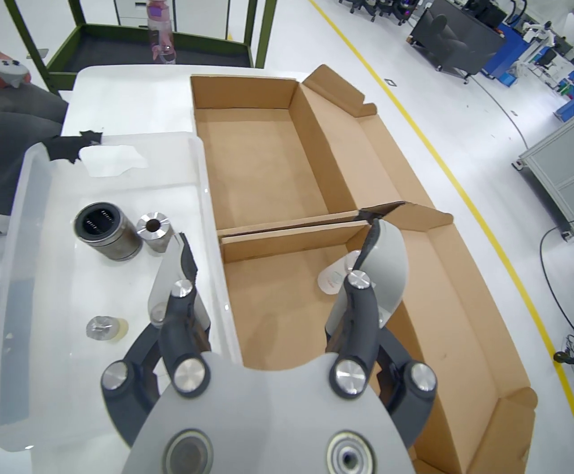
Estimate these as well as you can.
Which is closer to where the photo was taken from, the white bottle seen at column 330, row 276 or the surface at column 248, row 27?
white bottle seen at column 330, row 276
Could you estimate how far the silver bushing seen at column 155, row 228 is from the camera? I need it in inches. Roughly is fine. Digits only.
11
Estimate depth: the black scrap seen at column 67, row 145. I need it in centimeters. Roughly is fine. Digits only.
24
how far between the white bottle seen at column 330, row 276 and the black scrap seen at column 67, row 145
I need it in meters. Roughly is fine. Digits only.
0.36
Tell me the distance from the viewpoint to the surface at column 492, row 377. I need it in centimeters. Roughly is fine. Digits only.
33
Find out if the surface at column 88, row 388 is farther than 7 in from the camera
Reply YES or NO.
YES.
